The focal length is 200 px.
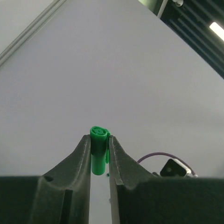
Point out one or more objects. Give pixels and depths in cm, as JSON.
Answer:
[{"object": "green cap", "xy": [97, 163], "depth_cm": 14.8}]

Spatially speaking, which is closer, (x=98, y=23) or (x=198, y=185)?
(x=198, y=185)

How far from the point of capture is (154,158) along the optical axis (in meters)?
0.833

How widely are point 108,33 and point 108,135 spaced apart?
2.656ft

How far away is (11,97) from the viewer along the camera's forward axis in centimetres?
86.1

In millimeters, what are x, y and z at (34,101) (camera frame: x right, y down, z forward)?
(-339, -48, 859)

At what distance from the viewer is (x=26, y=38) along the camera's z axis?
86.5cm

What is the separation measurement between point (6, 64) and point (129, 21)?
57.4cm

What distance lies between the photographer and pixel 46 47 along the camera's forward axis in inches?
34.26

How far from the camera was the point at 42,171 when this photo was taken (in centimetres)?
84.0

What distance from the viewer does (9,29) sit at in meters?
0.785

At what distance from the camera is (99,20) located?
0.872m

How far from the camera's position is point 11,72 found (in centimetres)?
86.6

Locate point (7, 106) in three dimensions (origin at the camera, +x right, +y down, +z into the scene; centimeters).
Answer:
(-45.8, -2.2, 85.9)

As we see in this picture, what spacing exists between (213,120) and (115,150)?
845 mm

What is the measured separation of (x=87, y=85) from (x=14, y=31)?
1.220ft

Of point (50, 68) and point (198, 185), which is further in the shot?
point (50, 68)
